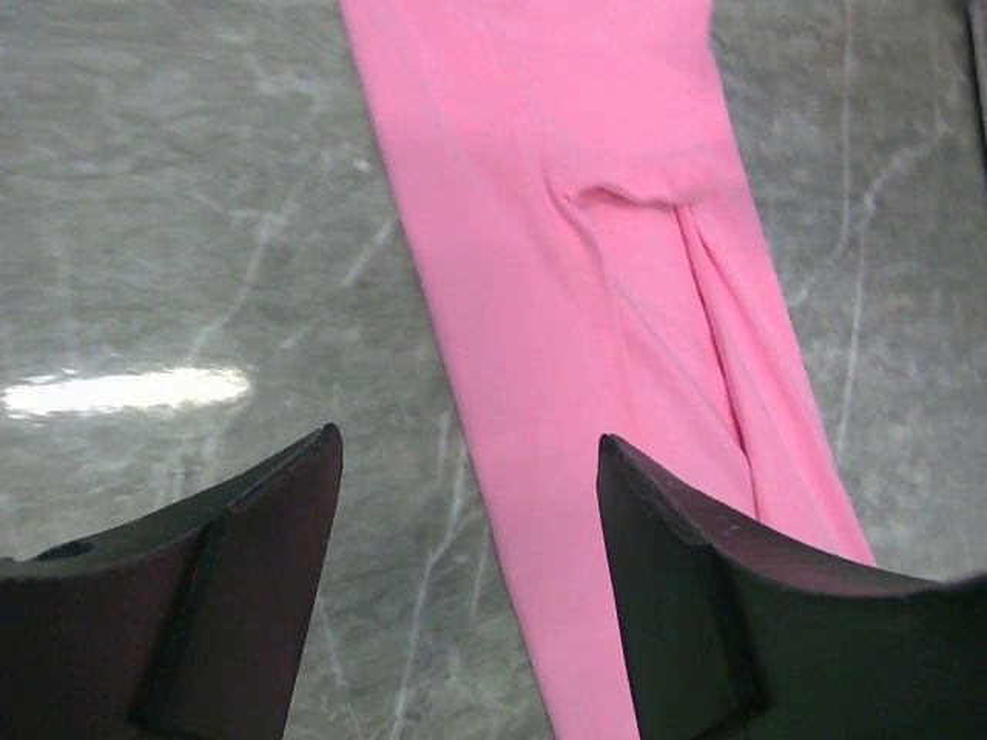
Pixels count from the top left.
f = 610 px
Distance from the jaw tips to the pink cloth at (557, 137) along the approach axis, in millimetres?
The pink cloth at (557, 137) is 265 mm ahead.
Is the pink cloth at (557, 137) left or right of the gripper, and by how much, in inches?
About 1.7 in to the right.
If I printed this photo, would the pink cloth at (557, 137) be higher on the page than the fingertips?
Yes.
